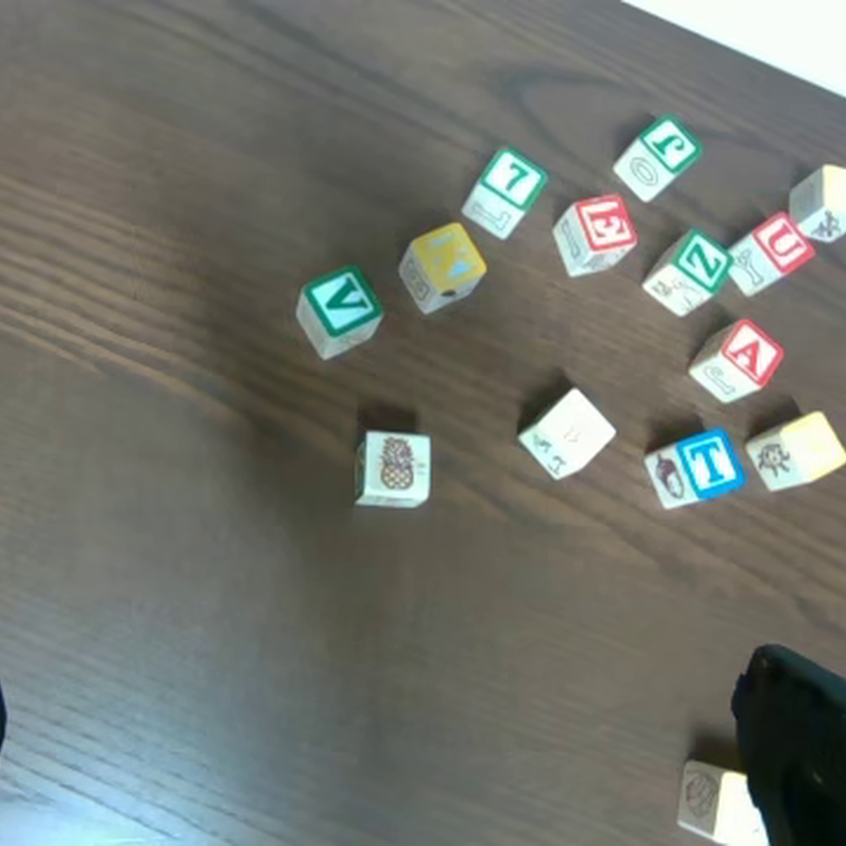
Moving the pale cube at <569, 435> only sideways to close the gap with the yellow-topped cube at <442, 269>, does it go right or left? left
Which way should I push the yellow-topped cube at <442, 269> to get it farther from the pale cube at <569, 435>: right or left, from the camera's view? left
